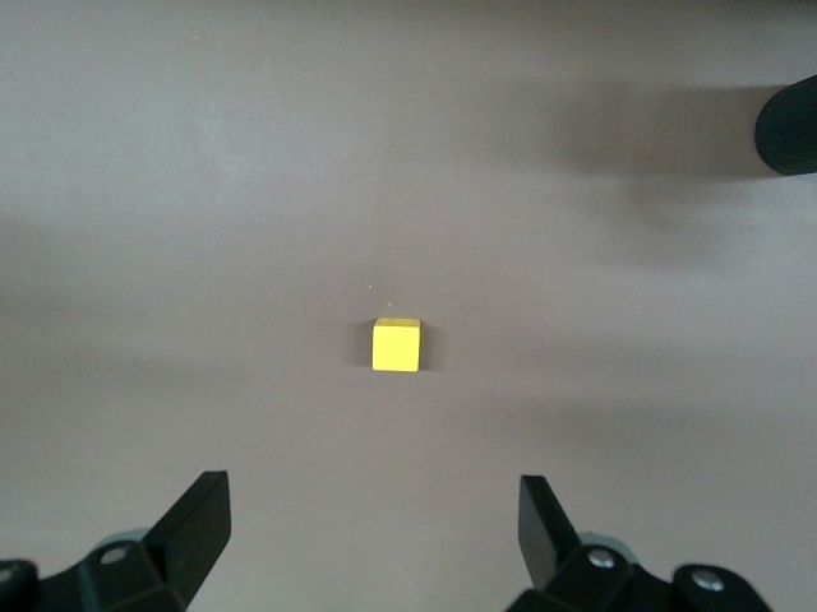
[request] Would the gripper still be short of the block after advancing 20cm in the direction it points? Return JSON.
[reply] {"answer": true}
